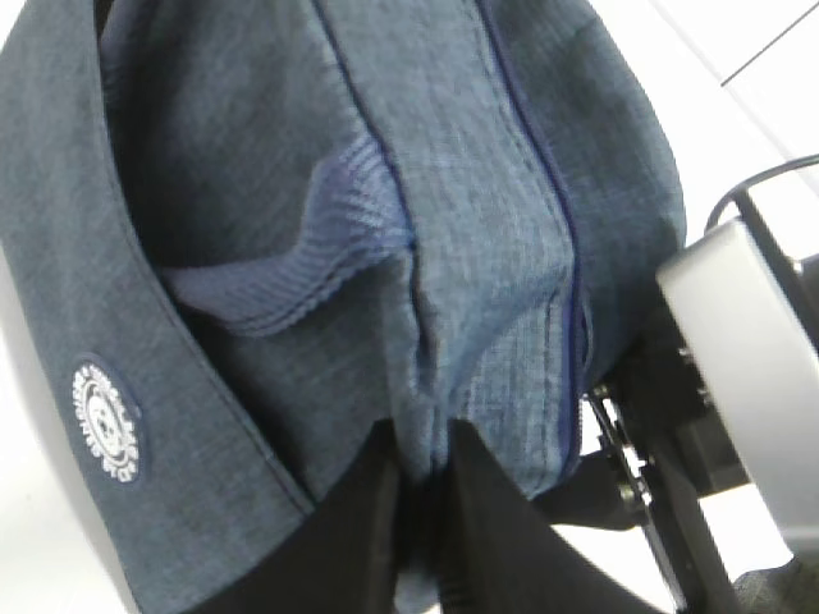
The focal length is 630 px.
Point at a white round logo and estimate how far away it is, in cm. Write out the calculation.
Pixel: (106, 421)
Endpoints: (84, 363), (129, 481)
Apparent span = √((129 - 84)² + (481 - 363)²) = 126 px
Physical span ≈ 3.4 cm
Distance = focal length × physical span / apparent span = 630 × 3.4 / 126 = 17.0 cm
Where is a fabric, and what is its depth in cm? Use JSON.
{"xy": [346, 214], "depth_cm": 9.5}
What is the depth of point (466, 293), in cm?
10.2
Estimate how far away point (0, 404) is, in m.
0.23
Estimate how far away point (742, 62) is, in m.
0.79
